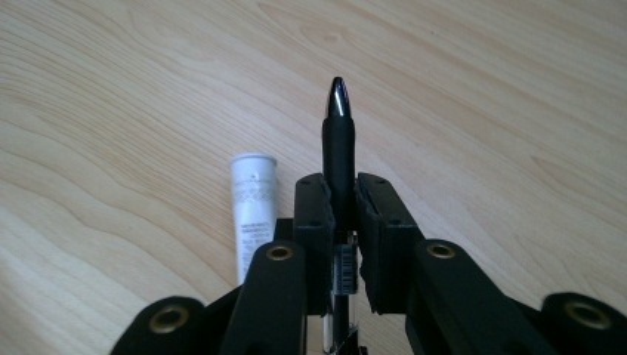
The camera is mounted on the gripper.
For my depth test, please say which of the black pen at (339,139) and the spot at pixel (466,281) is the farther object.
a: the spot at pixel (466,281)
b: the black pen at (339,139)
b

Does the spot at pixel (534,181) fall at a range of less than 47 centimetres from the camera?
a: Yes
b: No
a

How far does the spot at pixel (451,265) lie from the point of view of this shot?
a: 6.5 centimetres
b: 12.5 centimetres
a

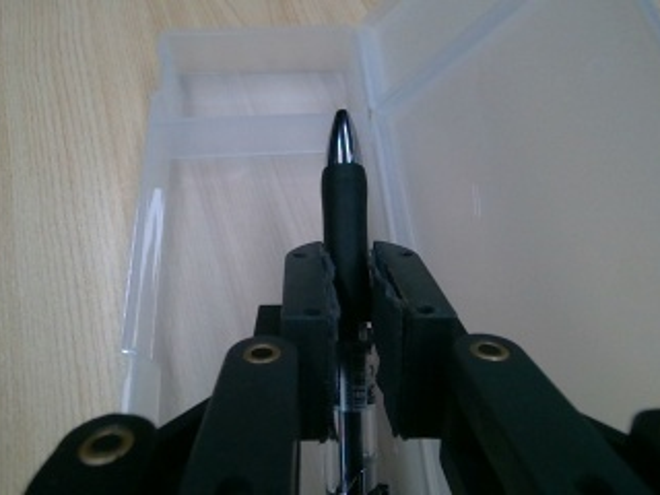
For my depth test, please say which of the black pen at (347,211) and the spot at pixel (423,133) is the farther object.
a: the spot at pixel (423,133)
b: the black pen at (347,211)
a

Does the spot at pixel (11,405) fall at a range of less than 30 centimetres from the camera?
a: No
b: Yes
b

How far does the spot at pixel (213,196) lie from the point of view of this shot?
a: 7.4 centimetres
b: 15.1 centimetres
b

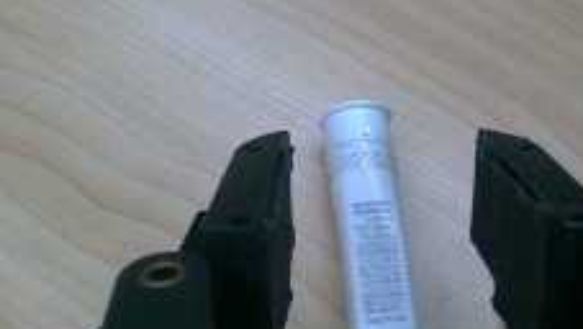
For my depth test, please say which of the spot at pixel (437,147) and the white labelled tube at (376,240) is the farther object.
a: the white labelled tube at (376,240)
b: the spot at pixel (437,147)
b

Does the spot at pixel (389,70) fall at a range of less than 10 centimetres from the camera?
a: Yes
b: No
b

How far does the spot at pixel (376,6) lie from the point of view of this shot?
a: 24.3 centimetres
b: 48.6 centimetres
c: 12.2 centimetres
a

